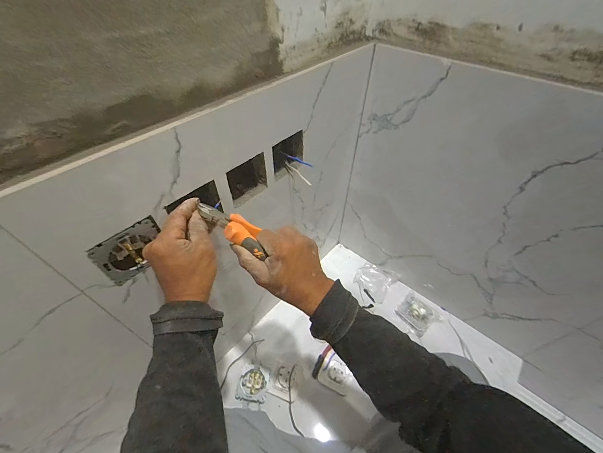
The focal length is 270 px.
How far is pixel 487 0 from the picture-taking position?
381 mm

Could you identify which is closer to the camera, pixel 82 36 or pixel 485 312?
pixel 82 36

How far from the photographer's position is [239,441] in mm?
485

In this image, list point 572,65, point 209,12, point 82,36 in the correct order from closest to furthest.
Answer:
1. point 82,36
2. point 209,12
3. point 572,65

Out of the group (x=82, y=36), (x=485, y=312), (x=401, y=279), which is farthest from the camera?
(x=401, y=279)

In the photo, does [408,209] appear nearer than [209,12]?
No

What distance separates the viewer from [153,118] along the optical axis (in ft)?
0.919

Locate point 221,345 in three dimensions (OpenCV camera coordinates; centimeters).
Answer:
(-19.6, 29.2, 65.7)

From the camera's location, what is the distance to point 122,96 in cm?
25.1

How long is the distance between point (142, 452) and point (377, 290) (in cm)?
68.5

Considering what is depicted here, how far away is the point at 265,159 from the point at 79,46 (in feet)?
0.814

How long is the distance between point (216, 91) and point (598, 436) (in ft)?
3.767

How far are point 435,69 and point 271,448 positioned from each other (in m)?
0.737

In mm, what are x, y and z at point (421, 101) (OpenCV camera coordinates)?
(227, -235, 504)

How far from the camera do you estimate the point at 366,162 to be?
0.674 metres

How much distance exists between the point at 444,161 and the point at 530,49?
8.60 inches

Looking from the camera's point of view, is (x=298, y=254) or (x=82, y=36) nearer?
(x=82, y=36)

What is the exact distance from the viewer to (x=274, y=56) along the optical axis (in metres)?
0.362

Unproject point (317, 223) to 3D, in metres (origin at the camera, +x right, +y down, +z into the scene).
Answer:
(0.042, -0.007, 0.713)

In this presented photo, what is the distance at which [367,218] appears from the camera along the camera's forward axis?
0.785m

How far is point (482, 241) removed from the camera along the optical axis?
0.588 meters

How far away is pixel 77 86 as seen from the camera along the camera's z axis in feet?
0.741

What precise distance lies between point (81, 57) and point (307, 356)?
69.2 cm
